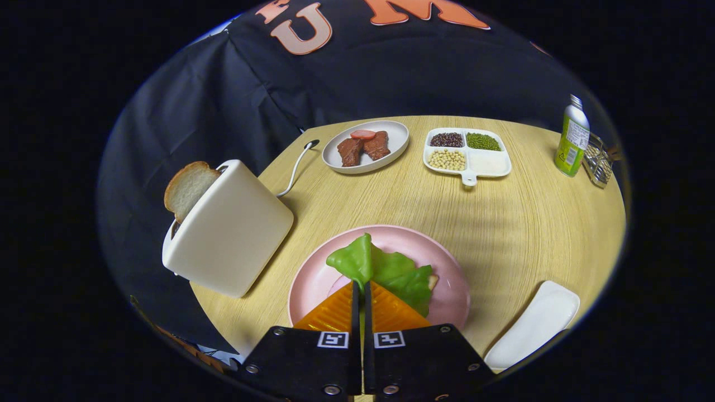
<question>How far from the camera would you say the pink plate is?</question>
<answer>6.4 inches</answer>
<question>Locate the leafy greens and estimate the distance from the camera (inches).</question>
<answer><385, 269>, 6.2 inches</answer>
<question>Who is nearer to the camera, point <314, 128> or point <455, 255>?</question>
<answer>point <455, 255></answer>
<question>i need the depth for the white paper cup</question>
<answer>No white paper cup in view, so I can't say.</answer>
<question>is the white toaster further away than 20 inches from cam
Reply YES or NO.</question>
<answer>NO</answer>
